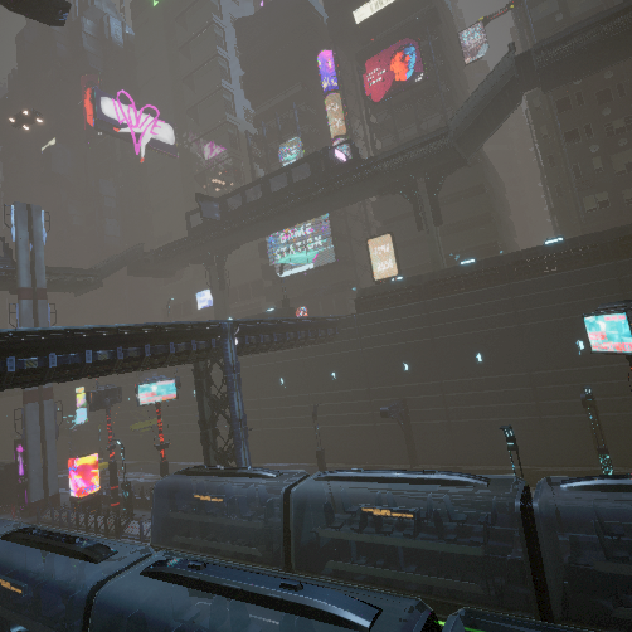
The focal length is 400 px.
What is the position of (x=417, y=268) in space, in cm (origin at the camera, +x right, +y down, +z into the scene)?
(1093, -517, 4265)

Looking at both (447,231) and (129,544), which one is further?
(447,231)

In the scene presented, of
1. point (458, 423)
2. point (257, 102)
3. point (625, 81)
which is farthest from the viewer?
point (257, 102)

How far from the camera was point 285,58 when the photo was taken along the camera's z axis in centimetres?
5012

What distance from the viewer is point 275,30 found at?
50946mm

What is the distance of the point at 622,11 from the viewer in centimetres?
2300

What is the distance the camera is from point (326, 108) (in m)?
46.9

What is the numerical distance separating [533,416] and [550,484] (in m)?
4.43

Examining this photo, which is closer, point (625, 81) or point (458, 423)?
point (458, 423)

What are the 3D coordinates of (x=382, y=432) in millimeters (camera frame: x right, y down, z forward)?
(5262, 9057, 32325)

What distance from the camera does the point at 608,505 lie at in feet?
65.1

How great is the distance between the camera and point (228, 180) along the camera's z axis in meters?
63.2

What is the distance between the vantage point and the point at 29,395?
117 feet

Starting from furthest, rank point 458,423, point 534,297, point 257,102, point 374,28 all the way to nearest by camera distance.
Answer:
point 257,102 > point 374,28 > point 458,423 > point 534,297

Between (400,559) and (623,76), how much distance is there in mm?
40107

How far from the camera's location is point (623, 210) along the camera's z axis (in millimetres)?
31999

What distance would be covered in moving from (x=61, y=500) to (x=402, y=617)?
37.2 meters

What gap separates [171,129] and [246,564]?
70780 millimetres

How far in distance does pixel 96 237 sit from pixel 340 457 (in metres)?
66.0

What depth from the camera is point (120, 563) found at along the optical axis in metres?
24.2

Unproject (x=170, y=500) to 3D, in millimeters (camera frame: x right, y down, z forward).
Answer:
(-7069, 8929, 20614)

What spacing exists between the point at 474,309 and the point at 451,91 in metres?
25.6

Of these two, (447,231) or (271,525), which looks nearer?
(271,525)
